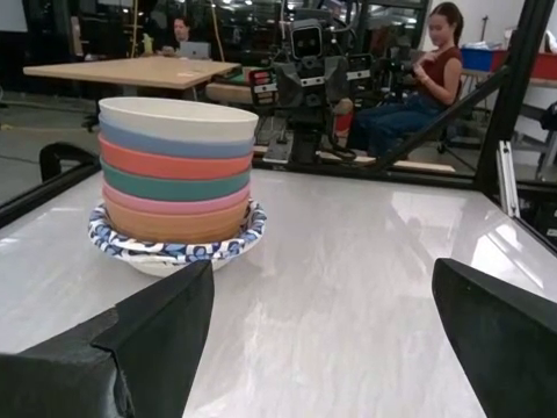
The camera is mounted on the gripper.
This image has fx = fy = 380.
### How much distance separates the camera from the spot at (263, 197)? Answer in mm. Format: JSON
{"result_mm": 640}

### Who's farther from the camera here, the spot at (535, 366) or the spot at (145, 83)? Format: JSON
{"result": "spot at (145, 83)"}

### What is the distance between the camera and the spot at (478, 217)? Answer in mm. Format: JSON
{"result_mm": 636}

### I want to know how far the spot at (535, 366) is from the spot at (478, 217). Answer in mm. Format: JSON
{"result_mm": 643}

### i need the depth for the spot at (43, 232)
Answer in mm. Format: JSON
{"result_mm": 472}

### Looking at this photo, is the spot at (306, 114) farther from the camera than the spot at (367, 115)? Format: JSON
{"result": false}

